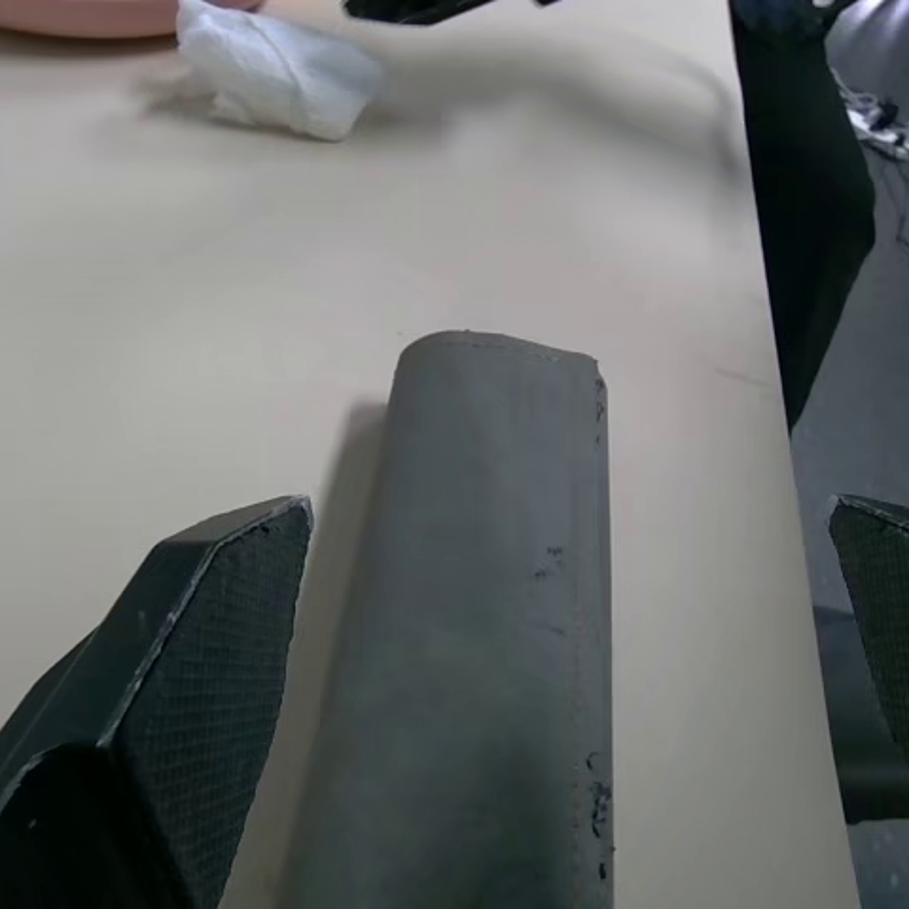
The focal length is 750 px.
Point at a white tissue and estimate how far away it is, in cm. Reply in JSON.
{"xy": [271, 71], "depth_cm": 28.1}
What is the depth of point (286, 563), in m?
0.092
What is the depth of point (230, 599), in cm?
7.5
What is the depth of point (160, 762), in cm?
6.0
